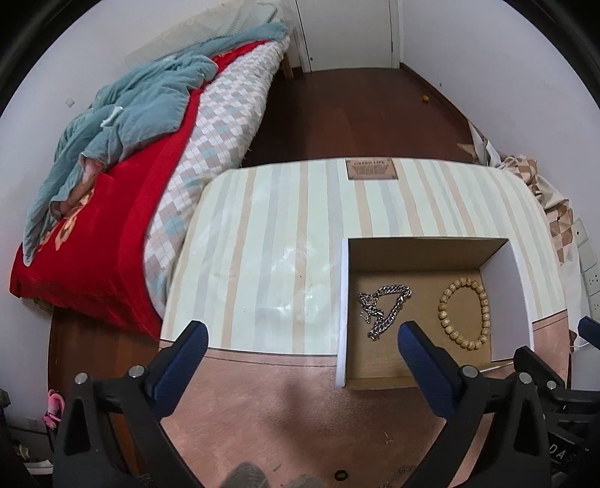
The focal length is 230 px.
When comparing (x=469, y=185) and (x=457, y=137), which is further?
(x=457, y=137)

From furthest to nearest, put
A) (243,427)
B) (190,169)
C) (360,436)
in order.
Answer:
(190,169)
(243,427)
(360,436)

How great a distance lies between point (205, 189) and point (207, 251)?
13.4cm

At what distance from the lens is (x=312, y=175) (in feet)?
1.094

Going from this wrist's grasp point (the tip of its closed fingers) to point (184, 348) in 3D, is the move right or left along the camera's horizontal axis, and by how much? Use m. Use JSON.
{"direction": "left", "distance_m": 0.049}

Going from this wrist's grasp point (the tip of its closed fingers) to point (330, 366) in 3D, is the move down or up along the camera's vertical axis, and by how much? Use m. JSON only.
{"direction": "down", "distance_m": 0.077}

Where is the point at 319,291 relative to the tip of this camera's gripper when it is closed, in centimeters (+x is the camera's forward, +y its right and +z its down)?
(12.1, 1.9, 0.6)

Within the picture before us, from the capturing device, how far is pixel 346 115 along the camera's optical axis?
1181 mm

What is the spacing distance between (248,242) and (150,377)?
0.245 meters

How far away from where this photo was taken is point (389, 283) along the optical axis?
23.9 centimetres

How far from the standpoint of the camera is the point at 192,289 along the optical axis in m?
0.279

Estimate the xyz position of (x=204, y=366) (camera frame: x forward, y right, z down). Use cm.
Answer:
(23.0, -11.5, 13.0)

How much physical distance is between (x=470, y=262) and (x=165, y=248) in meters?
0.400

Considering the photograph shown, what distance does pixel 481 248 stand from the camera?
0.604ft

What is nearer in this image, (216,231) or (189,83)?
(216,231)

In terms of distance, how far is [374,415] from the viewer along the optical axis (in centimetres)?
18.0

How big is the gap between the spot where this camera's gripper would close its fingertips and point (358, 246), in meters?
0.099

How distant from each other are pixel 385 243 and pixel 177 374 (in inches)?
7.22

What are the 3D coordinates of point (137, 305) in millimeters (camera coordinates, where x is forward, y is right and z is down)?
(296, -265, 80)

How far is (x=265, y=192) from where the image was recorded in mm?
332

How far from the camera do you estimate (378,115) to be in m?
1.145

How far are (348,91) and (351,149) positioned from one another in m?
0.753

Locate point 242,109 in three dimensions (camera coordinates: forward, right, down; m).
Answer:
(0.499, -0.156, -0.380)

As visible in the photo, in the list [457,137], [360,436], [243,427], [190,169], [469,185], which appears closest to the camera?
[360,436]

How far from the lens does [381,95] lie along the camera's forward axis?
4.172 ft

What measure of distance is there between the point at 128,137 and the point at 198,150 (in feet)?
0.828

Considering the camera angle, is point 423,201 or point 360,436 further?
point 423,201
